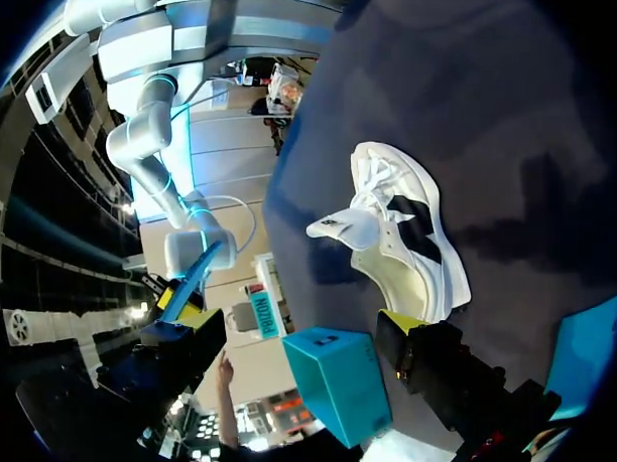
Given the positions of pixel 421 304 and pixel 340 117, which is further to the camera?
pixel 340 117

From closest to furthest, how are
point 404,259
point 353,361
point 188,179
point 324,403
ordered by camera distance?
point 404,259, point 353,361, point 324,403, point 188,179

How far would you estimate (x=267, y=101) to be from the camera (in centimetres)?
227.7

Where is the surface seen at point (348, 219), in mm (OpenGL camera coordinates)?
(43, 12, -228)

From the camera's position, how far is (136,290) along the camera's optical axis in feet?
14.950

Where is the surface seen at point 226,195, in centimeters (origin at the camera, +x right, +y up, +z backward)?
(-92.1, 39.9, -225.2)

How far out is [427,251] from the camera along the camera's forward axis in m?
0.216

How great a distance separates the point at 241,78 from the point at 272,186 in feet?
7.101

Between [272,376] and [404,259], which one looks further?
[272,376]

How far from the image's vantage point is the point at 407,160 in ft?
0.852

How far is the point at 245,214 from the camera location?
230.3 cm

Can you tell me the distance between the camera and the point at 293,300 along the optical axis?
925mm

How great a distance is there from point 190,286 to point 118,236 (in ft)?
22.365

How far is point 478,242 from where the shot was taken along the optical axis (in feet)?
0.665

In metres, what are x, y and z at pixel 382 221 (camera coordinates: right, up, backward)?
(0.085, 0.010, -0.235)

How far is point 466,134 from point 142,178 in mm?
716

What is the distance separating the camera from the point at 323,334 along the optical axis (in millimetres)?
581

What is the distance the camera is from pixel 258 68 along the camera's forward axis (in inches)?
78.36

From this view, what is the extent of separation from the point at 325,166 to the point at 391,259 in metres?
0.323

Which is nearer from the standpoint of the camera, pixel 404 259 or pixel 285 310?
pixel 404 259

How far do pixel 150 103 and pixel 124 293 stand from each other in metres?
6.642

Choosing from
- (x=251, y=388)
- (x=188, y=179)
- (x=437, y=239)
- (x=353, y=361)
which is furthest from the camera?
(x=251, y=388)

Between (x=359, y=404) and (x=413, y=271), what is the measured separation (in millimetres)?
381
